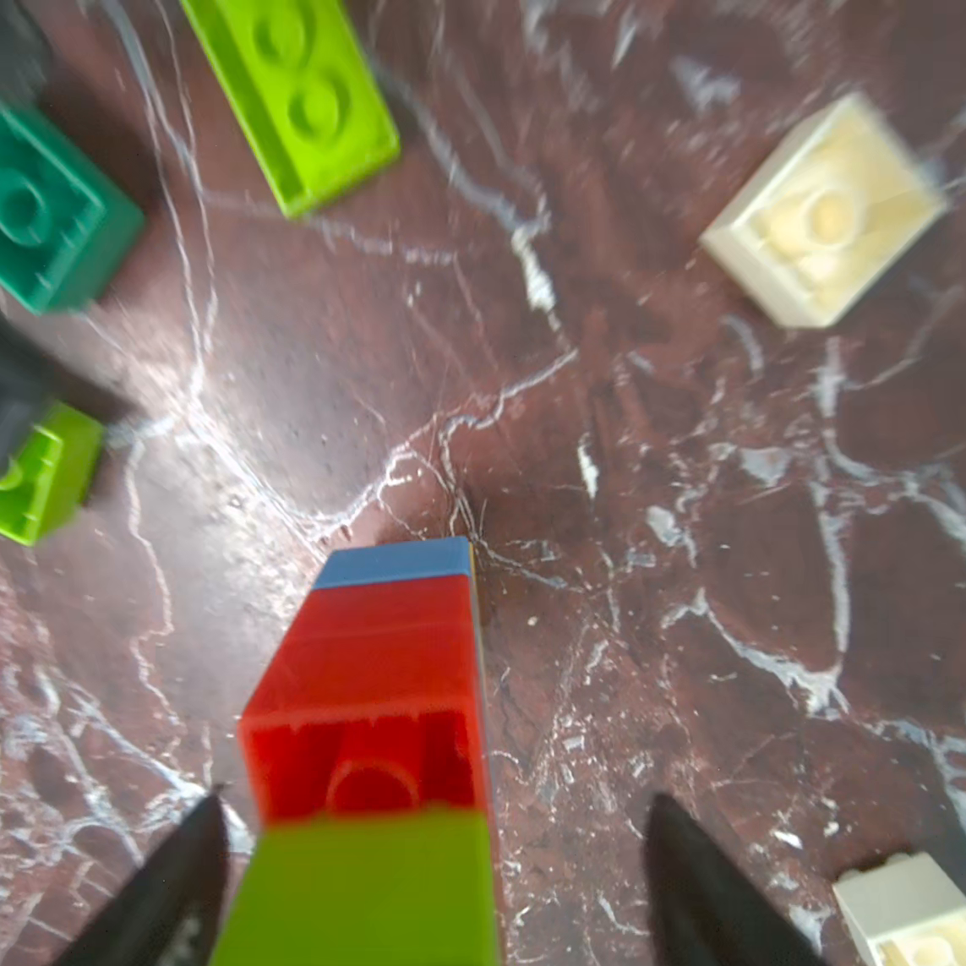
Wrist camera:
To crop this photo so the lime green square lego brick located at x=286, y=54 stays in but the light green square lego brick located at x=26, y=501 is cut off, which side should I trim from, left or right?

left

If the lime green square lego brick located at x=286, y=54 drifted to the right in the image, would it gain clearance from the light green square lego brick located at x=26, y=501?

yes

